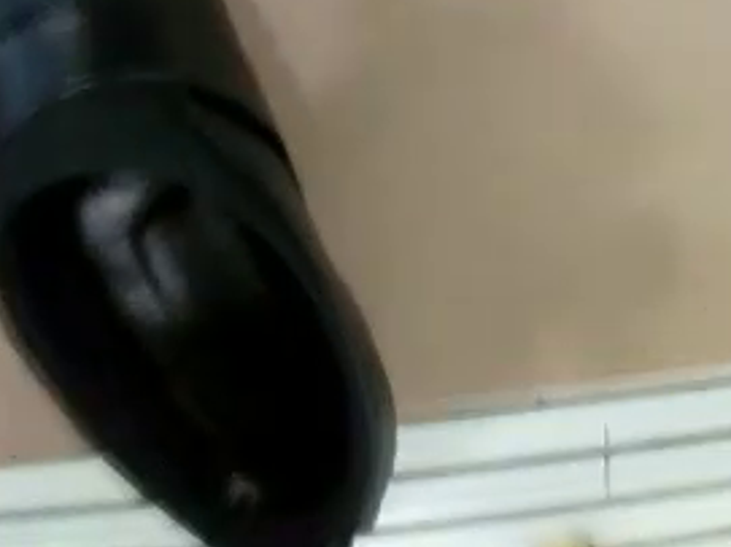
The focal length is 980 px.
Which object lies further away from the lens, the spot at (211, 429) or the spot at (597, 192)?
spot at (597, 192)

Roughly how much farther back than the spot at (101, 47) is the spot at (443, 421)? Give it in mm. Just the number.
272

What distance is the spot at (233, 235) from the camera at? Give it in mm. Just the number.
217

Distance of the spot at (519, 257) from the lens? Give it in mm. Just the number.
295

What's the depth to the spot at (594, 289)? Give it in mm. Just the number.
299

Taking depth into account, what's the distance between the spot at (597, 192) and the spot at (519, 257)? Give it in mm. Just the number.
31

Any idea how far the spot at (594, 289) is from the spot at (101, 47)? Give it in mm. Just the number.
172

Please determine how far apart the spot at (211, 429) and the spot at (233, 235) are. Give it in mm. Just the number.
47

